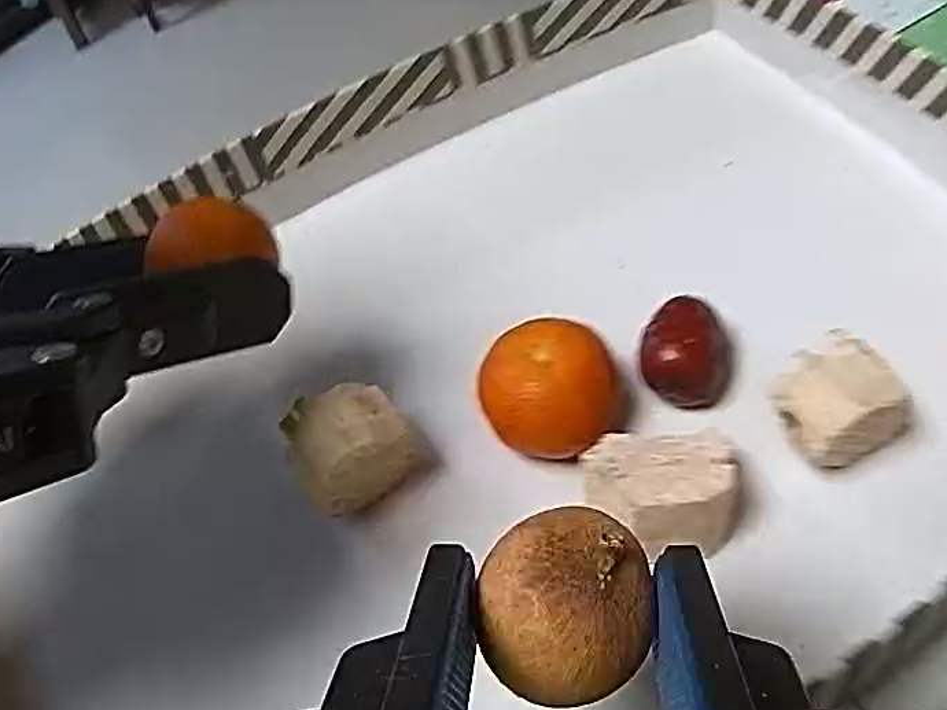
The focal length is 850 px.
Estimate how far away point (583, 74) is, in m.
0.298
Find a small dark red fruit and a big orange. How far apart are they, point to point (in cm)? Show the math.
Small dark red fruit: at (681, 346), depth ≈ 19.5 cm
Big orange: at (544, 378), depth ≈ 18.5 cm
Offset across the image ≈ 3.3 cm
Depth offset = 19.5 - 18.5 = 1.0 cm
Straight-line distance = √(offset across the image² + depth offset²) = √(3.3² + 1.0²) = 3.4 cm
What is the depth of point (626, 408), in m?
0.206
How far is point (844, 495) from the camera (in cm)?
18.1
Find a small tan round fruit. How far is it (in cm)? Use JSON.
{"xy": [567, 595], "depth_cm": 10.8}
